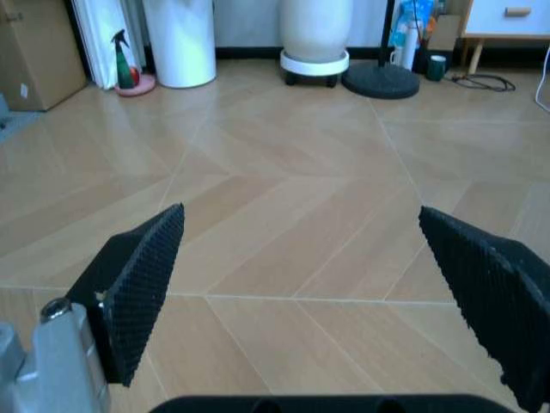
Point to a small spray bottle. -> <123, 59>
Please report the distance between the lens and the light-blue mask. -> I can't answer that: there isn't a light-blue mask in the photo.
Depth estimate for pixel <288, 310>, please. -> 59.1 centimeters
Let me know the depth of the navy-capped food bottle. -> This photo doesn't show any navy-capped food bottle.
Which is nearer to the camera, would you say: pixel <21, 70> or pixel <55, 235>? -> pixel <55, 235>
